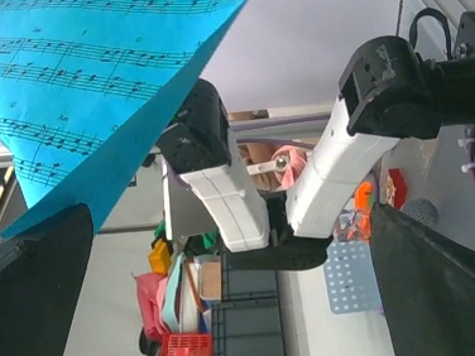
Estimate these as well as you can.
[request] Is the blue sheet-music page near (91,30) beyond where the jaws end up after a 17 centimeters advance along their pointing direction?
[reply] no
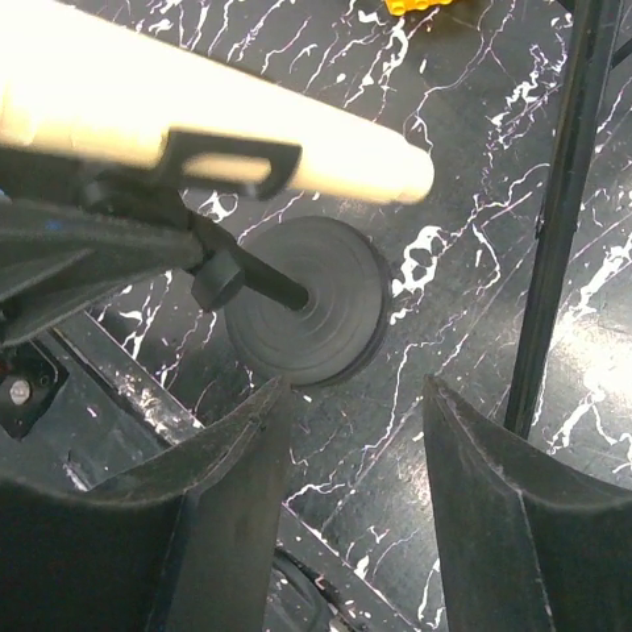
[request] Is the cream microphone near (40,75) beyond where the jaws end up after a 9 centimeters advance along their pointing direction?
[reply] no
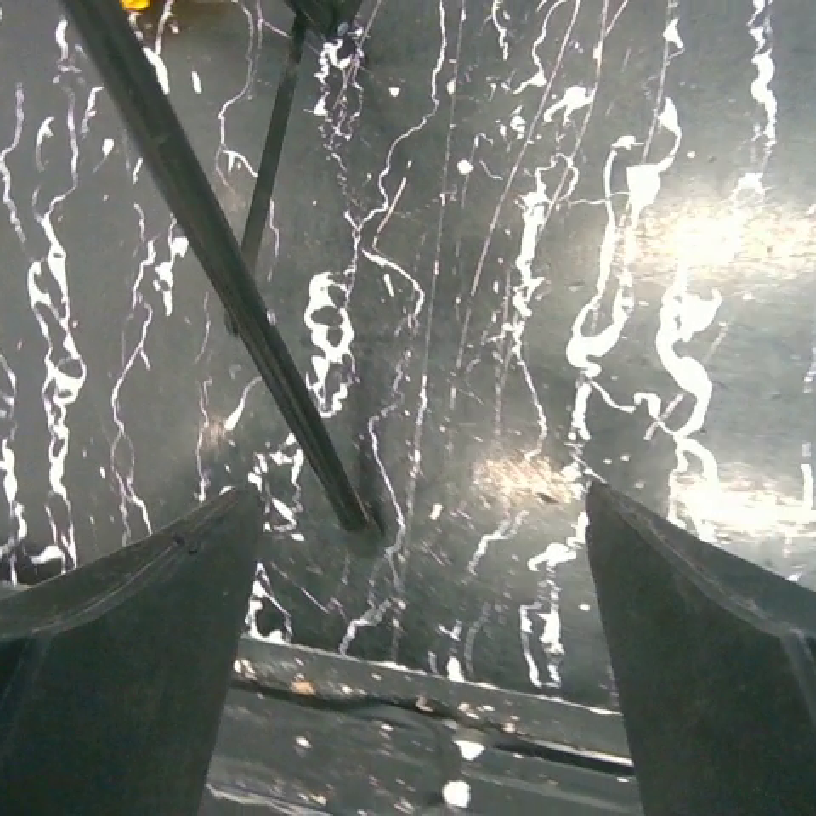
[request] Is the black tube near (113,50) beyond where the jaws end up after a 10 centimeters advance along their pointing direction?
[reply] no
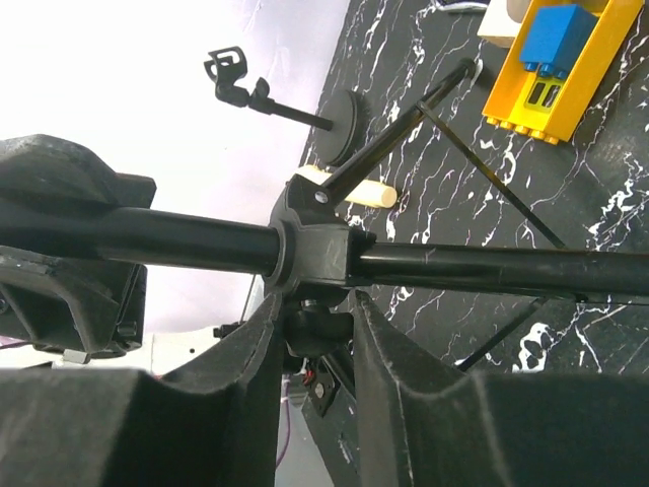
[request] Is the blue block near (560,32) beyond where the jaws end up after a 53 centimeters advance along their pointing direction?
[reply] no
